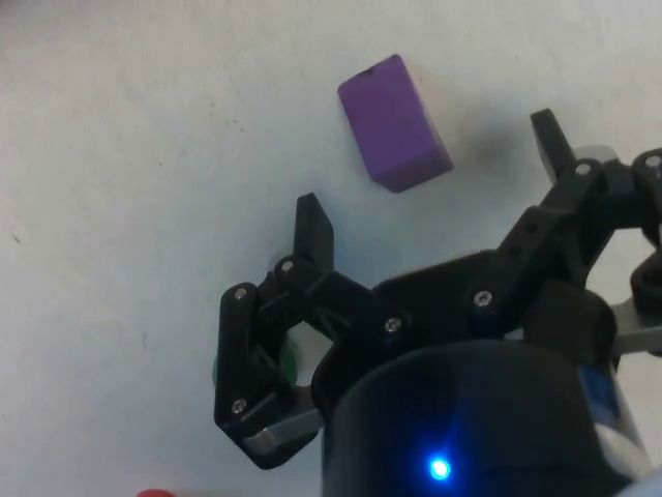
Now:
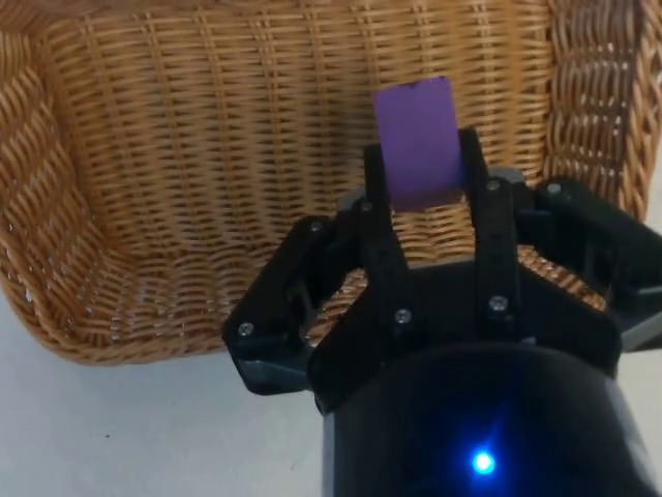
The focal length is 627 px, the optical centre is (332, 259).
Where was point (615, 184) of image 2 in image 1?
out of view
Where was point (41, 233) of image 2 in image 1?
out of view
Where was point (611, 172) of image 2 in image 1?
out of view
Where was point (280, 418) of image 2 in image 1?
[74, 270]
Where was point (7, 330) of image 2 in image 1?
out of view
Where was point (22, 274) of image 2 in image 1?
out of view
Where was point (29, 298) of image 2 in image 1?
out of view
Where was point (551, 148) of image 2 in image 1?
out of view
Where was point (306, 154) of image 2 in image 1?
out of view
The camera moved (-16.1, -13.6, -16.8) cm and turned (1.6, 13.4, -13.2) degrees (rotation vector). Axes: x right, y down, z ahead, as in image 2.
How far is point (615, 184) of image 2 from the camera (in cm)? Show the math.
Match in image 1: out of view, so can't triangulate
Depth ~ 28.7 cm
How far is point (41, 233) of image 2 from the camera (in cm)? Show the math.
Match in image 1: out of view, so can't triangulate
Depth ~ 30.0 cm
